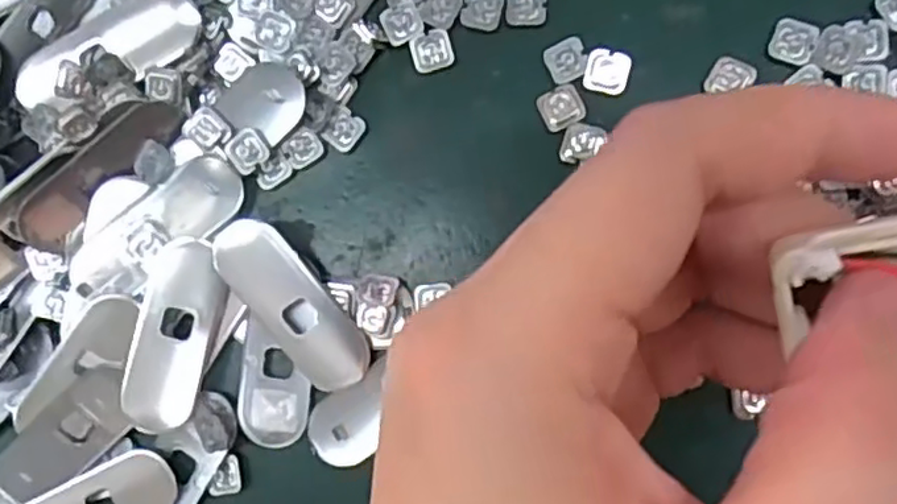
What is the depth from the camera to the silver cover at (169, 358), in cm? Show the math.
Opposite edges: (197, 239), (151, 433)
Real span across the view ≈ 5.2 cm
Span in the image = sqrt((197 - 151)^2 + (433 - 239)^2) = 199 px
Focal length ≈ 780 px
Distance from the camera = focal length * real span / span in the image = 780 * 5.2 / 199 = 20.4 cm
